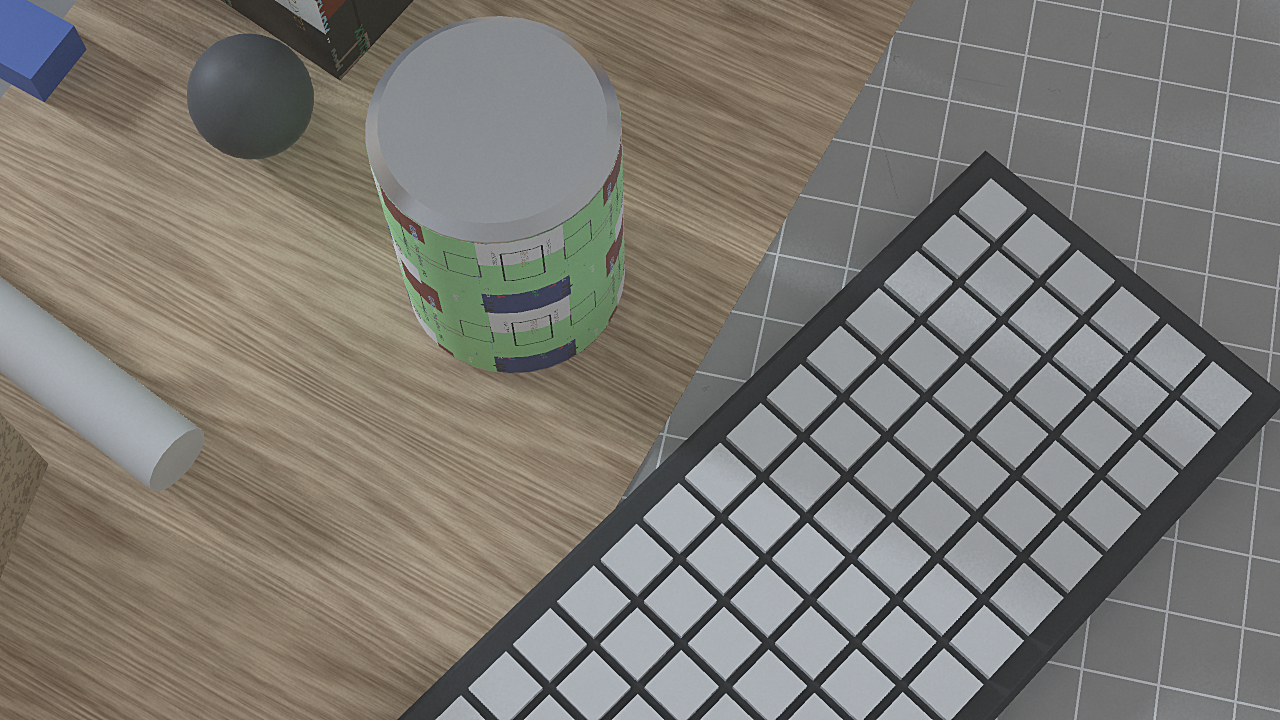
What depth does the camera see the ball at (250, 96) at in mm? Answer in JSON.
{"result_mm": 612}

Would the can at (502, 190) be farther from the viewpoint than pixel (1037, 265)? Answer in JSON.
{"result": false}

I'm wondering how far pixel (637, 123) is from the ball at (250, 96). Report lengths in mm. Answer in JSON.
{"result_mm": 135}

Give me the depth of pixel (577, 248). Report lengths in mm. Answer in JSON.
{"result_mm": 543}

